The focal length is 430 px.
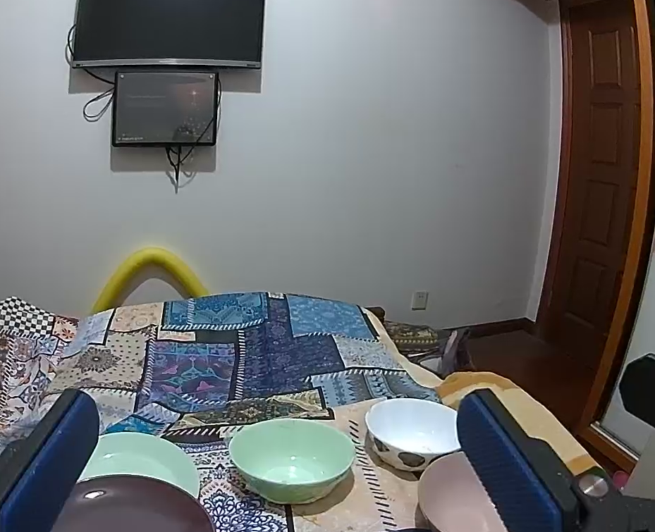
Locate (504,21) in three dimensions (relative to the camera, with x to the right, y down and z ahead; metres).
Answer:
(0.996, -1.314, 1.947)

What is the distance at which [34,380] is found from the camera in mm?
795

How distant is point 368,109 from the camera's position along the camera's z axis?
5.893 feet

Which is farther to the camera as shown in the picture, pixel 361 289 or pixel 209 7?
pixel 361 289

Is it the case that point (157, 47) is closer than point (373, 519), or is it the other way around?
point (373, 519)

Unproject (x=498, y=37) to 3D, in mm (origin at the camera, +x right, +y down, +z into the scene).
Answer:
(937, -1202, 1953)

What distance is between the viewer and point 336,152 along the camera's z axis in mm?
1796

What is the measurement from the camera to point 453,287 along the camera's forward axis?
221.8cm

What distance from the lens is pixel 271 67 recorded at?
5.258ft

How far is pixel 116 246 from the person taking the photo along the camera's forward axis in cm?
156.0

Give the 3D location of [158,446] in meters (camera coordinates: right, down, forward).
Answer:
(-0.212, 0.232, 0.490)

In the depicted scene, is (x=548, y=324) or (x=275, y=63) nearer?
(x=275, y=63)

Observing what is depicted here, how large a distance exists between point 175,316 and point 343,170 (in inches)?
42.83

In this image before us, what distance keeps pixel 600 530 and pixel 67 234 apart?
1.78 metres

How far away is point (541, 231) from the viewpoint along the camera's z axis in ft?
7.74

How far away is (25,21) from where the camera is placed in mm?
1186

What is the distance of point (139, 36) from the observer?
1329 millimetres

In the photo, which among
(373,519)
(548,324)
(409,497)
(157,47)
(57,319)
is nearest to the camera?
(373,519)

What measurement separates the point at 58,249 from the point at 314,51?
132.2 centimetres

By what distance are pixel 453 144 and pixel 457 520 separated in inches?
73.47

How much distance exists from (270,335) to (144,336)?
11.24 inches

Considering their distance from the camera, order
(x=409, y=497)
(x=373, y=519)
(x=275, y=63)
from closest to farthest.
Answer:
(x=373, y=519) → (x=409, y=497) → (x=275, y=63)

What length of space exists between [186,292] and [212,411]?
3.613 ft
